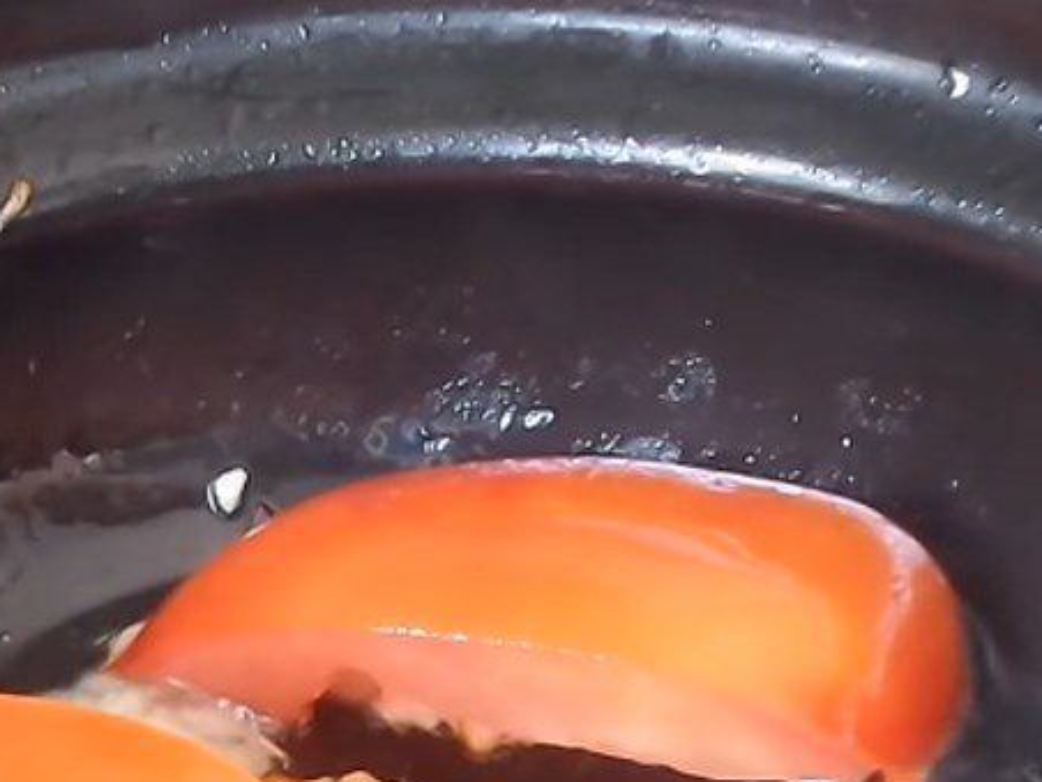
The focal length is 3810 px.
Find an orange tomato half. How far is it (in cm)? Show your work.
Pixel: (593, 621)
Edges: (178, 593), (960, 649)
Size in pixels = sqrt((960 - 178)**2 + (649 - 593)**2) = 784 px
Physical size ~ 6.0 cm
Distance = focal length * physical size / size in pixels = 3810 * 6.0 / 784 = 29.2 cm
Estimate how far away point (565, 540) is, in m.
0.293
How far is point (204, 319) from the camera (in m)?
0.310
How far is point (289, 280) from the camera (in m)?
0.309
